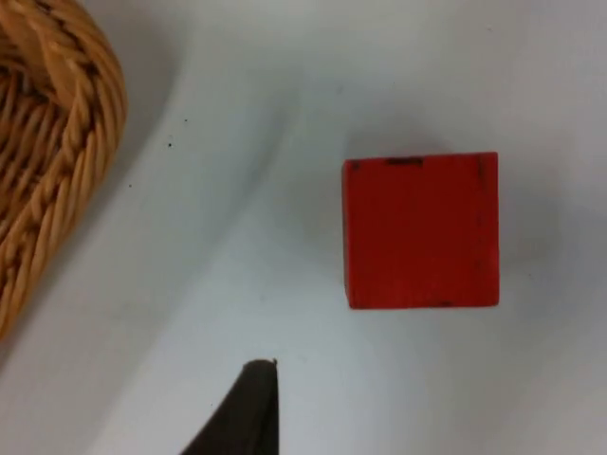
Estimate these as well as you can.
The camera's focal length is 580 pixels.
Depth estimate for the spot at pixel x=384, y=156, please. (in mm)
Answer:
About 238 millimeters.
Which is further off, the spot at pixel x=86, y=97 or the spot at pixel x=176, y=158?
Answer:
The spot at pixel x=176, y=158.
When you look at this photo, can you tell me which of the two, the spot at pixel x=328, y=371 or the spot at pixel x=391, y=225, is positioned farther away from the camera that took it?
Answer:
The spot at pixel x=328, y=371.
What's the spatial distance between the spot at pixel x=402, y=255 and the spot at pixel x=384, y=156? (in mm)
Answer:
About 62 millimeters.
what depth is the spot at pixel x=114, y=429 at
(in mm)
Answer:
About 249 millimeters.
